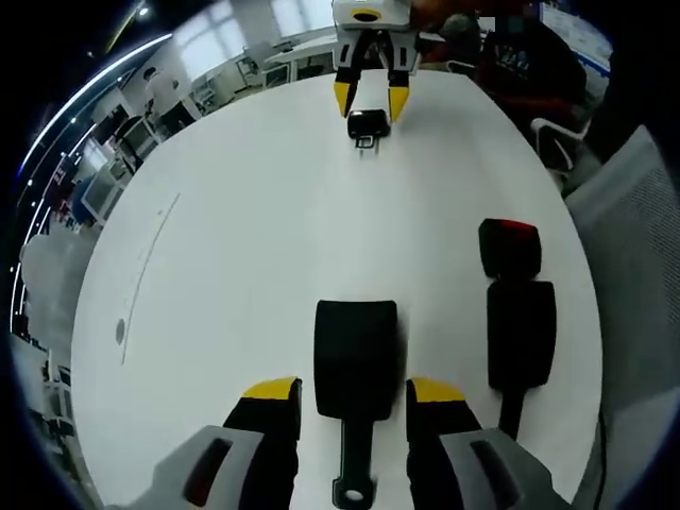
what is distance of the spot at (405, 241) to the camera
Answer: In this image, the depth of the spot at (405, 241) is roughly 0.178m.
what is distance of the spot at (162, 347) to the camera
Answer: In this image, the depth of the spot at (162, 347) is roughly 0.171m.
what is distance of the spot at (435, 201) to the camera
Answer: In this image, the depth of the spot at (435, 201) is roughly 0.190m.
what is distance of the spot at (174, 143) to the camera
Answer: In this image, the depth of the spot at (174, 143) is roughly 0.412m.
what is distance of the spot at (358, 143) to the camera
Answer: In this image, the depth of the spot at (358, 143) is roughly 0.239m.
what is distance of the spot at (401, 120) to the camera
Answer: In this image, the depth of the spot at (401, 120) is roughly 0.254m.
